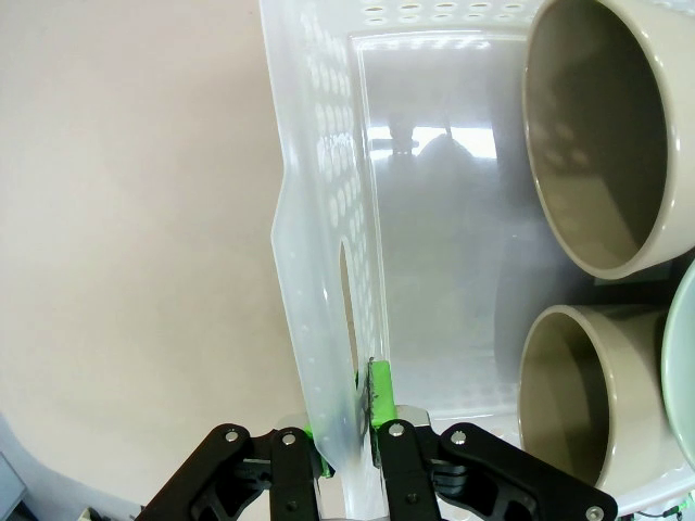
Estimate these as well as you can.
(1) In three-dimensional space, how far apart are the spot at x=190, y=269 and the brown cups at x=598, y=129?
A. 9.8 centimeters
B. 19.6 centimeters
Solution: B
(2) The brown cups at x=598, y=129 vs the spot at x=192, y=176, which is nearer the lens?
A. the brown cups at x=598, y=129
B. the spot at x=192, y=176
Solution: A
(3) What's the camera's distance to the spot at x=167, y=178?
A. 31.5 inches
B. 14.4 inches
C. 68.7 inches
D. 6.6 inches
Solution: D
